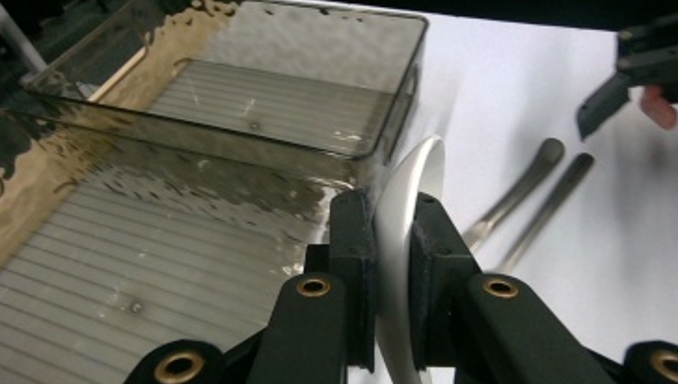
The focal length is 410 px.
the spoon seen at (408, 192) distance to camera = 10.0 cm
depth of the point at (371, 151) = 22.2 cm
the point at (380, 32) camera depth = 32.3 cm
the point at (220, 125)–the spoon seen at (408, 192) distance = 30.0 cm
viewer distance to the point at (643, 179) = 28.8 cm
